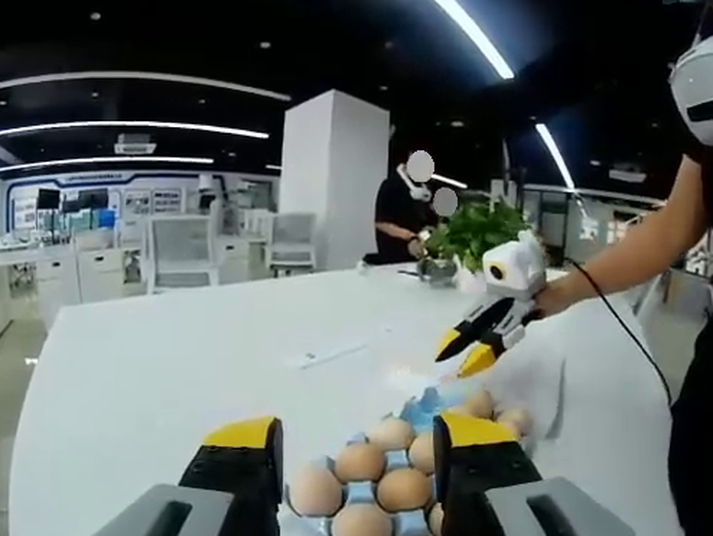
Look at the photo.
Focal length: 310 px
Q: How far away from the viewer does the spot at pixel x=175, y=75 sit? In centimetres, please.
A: 276.9
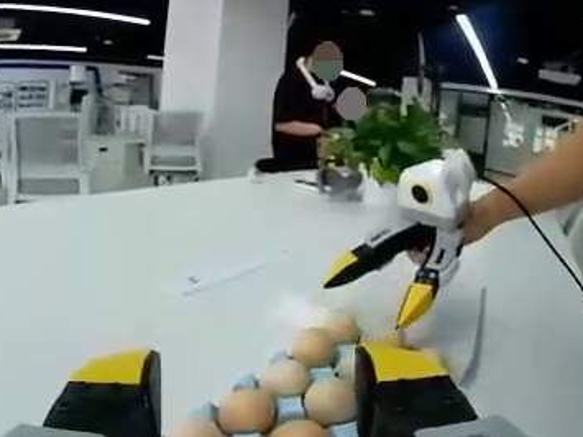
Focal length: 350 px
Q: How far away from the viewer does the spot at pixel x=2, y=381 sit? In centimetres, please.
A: 21.2
